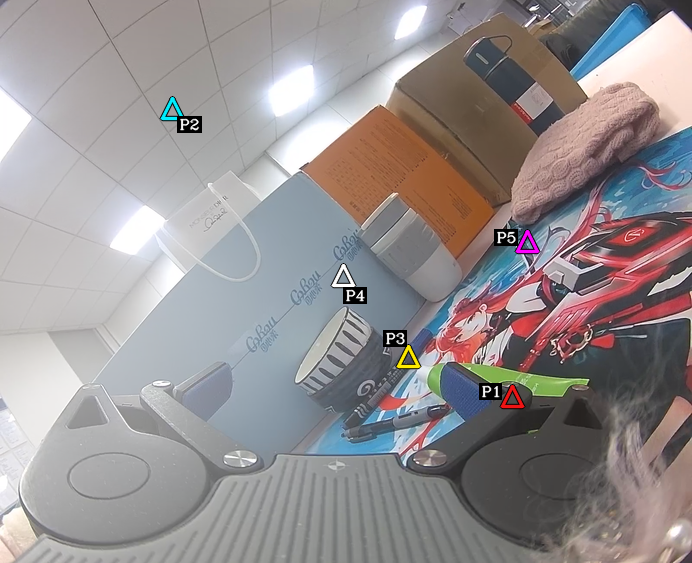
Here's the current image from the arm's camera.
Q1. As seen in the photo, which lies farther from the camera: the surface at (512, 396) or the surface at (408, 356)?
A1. the surface at (408, 356)

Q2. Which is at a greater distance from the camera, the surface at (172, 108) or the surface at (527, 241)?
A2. the surface at (172, 108)

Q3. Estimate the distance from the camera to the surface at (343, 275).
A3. roughly 44.9 centimetres

